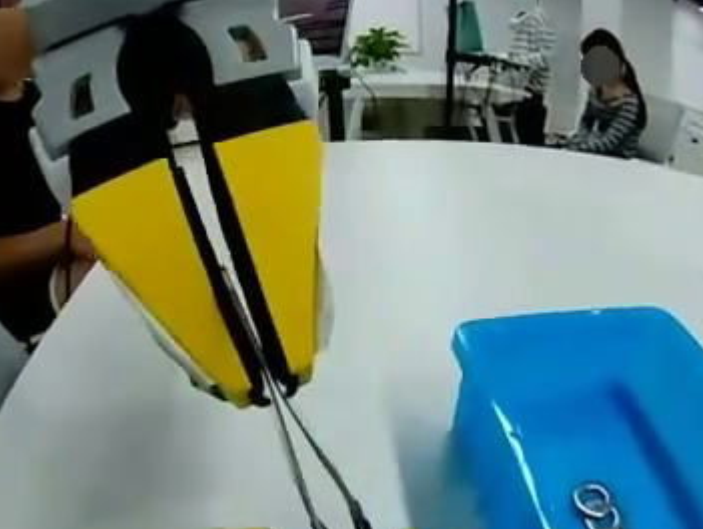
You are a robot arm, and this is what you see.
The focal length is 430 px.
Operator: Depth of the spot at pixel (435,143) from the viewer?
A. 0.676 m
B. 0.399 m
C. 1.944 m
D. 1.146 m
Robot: A.
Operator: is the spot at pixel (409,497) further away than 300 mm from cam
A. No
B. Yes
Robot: A.
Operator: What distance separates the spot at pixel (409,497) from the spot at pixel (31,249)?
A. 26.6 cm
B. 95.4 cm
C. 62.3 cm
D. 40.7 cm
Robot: C.
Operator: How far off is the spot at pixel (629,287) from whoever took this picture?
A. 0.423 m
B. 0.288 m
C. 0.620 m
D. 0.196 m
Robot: B.
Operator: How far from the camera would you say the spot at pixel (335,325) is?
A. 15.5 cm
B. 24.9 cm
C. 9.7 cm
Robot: B.
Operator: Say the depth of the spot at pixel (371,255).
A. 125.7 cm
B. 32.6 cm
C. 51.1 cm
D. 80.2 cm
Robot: B.
